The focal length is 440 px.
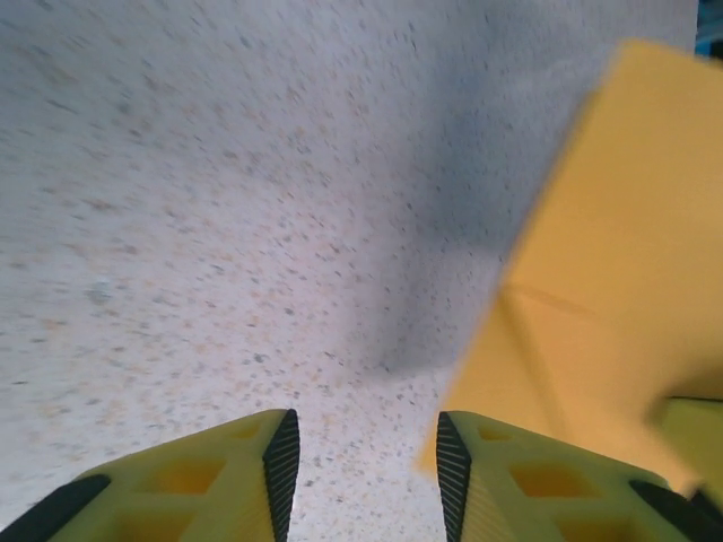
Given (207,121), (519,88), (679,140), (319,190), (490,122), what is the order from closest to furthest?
(679,140), (207,121), (319,190), (490,122), (519,88)

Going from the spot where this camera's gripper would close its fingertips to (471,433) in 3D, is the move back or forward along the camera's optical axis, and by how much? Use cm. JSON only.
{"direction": "back", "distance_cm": 1.7}

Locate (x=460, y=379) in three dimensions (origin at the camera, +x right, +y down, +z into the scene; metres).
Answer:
(0.044, 0.048, 0.193)

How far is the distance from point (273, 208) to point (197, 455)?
0.495ft

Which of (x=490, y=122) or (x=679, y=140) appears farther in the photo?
(x=490, y=122)

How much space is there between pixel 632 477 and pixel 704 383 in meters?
0.141

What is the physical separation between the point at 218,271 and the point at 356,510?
0.512 feet

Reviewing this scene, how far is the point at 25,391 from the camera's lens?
15.1 centimetres

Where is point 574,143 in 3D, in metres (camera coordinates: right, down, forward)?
(0.080, -0.048, 0.164)

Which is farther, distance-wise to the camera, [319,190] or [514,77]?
[514,77]

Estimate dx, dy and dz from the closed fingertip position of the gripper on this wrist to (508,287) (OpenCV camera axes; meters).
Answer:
(0.059, -0.027, 0.085)

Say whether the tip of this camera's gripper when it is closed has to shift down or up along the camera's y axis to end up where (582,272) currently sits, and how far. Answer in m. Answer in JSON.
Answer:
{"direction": "up", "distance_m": 0.033}

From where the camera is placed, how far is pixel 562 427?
186mm

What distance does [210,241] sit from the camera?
19.0 centimetres

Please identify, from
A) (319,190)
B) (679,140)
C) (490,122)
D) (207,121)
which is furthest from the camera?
(490,122)

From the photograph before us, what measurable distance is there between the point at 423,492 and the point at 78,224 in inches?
9.60

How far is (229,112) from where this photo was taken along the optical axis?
19.3 cm

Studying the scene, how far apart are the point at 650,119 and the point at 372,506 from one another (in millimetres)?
234

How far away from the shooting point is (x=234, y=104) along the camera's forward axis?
19.5 centimetres

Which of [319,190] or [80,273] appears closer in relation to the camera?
[80,273]

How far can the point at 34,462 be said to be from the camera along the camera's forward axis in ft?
0.504

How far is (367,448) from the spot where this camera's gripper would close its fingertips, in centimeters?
16.9

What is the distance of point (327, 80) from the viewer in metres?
0.224

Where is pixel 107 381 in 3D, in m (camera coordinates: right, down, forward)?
(-0.097, 0.042, 0.167)

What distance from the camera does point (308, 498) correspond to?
22.5cm

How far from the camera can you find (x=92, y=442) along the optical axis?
164mm

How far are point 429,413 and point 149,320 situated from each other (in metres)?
0.180
